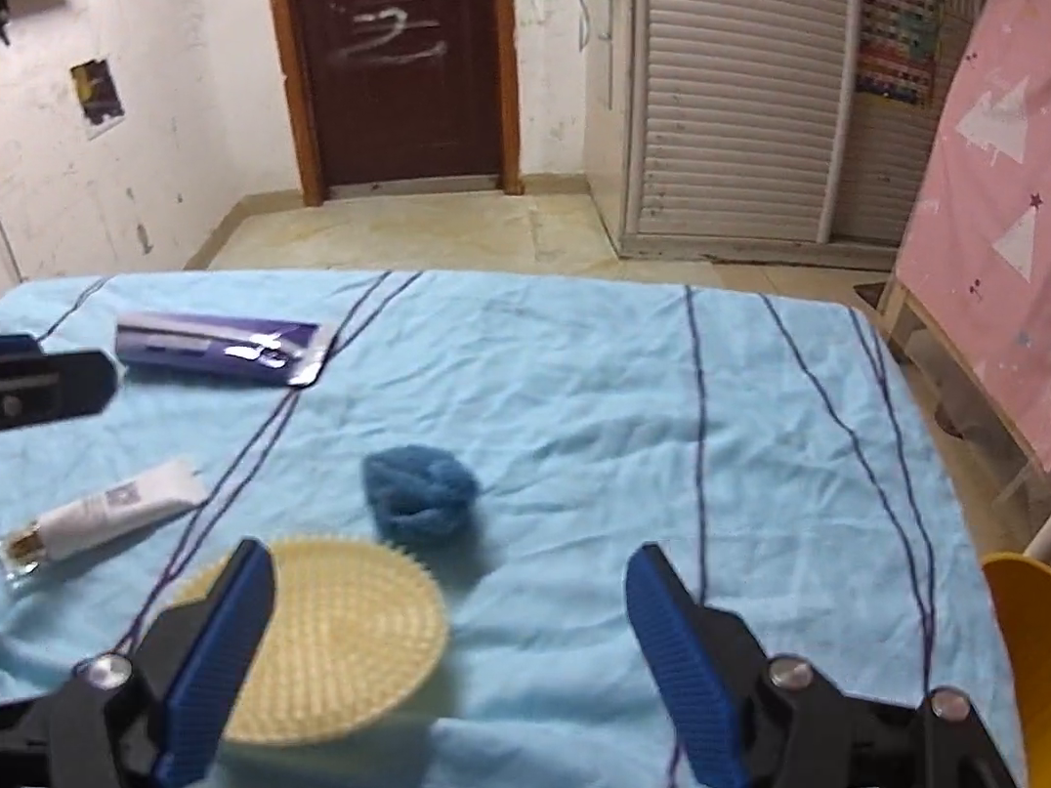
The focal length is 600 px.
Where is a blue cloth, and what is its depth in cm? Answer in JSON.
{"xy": [419, 489], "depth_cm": 17.4}
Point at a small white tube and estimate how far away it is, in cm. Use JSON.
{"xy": [170, 489], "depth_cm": 20.7}
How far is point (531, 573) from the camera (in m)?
0.180
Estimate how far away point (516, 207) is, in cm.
224.6
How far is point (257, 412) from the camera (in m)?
0.246
